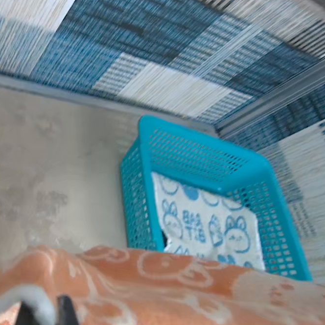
The folded teal-white rabbit towel located at (x=208, y=226) is at a depth of 69.2 cm.
The camera is separated from the teal basket located at (x=132, y=191) by 57.7 cm.
The estimated depth of the surface at (x=125, y=177) from the camera is 60.9 cm.
The distance from the camera to the surface at (x=201, y=254) is 64.6 cm.
Along the camera's viewing axis, the surface at (x=176, y=80) is 74.0 cm out.
The surface at (x=293, y=8) lies at roughly 65.0 cm from the camera.
